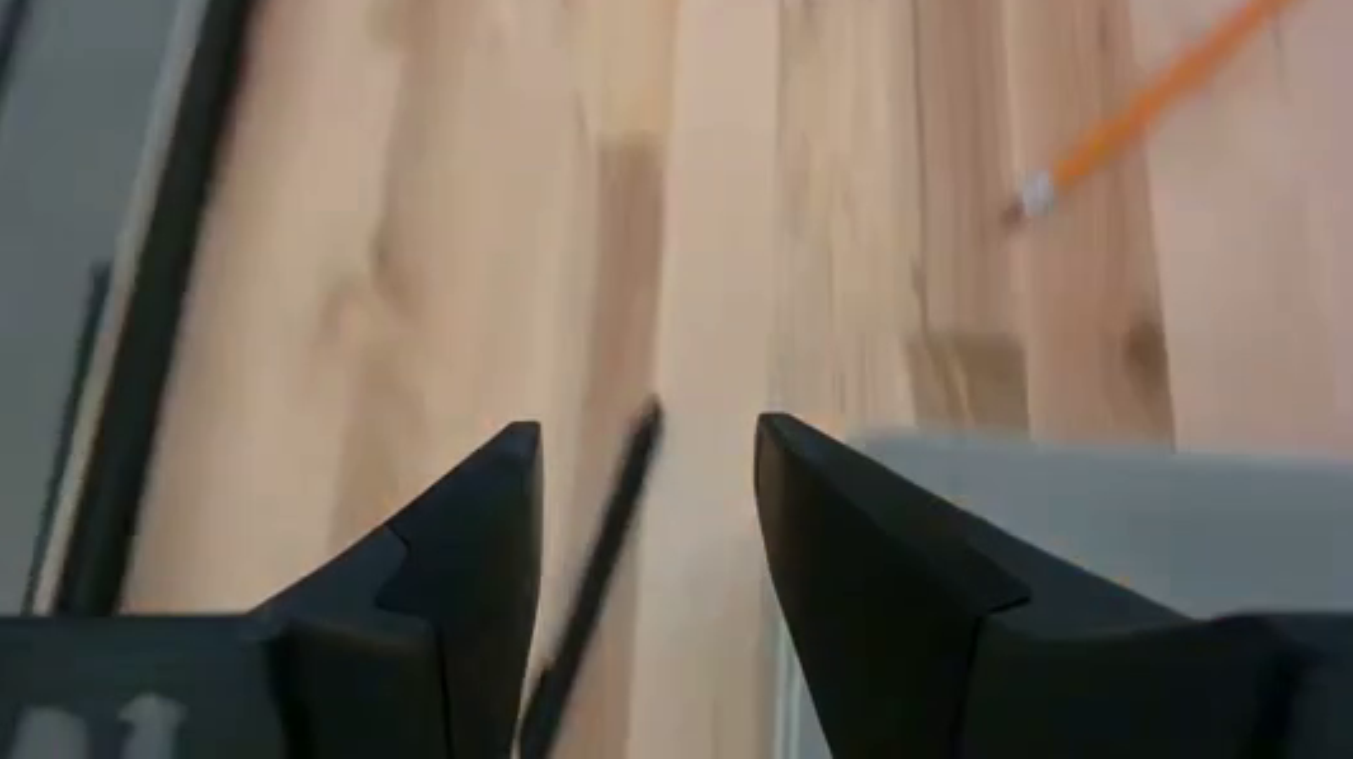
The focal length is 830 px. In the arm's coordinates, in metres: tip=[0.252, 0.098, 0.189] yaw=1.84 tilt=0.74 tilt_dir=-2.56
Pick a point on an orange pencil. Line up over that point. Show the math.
Orange pencil: at (1105, 140)
Where the gripper would land: (756, 551)
Gap right in the picture ≈ 0.137 m
Gap up in the picture ≈ 0.142 m
Picture right, in the arm's axes = (cos(yaw), sin(yaw)) = (cos(1.84), sin(1.84)) = (-0.266, 0.964)
Picture up, in the arm's axes = (-sin(yaw), cos(yaw)) = (-0.964, -0.266)
Move = gap right · picture right + gap up · picture up = 0.137 · (-0.266, 0.964) + 0.142 · (-0.964, -0.266) = (-0.173, 0.094) m
Target = tip + move = (0.252, 0.098) + (-0.173, 0.094) = (0.079, 0.192) m
Distance to move = √((-0.173)² + 0.094²) = 0.197 m
Lined up before moving (within 0.02 m)? 0.197 ≥ 0.02, so no
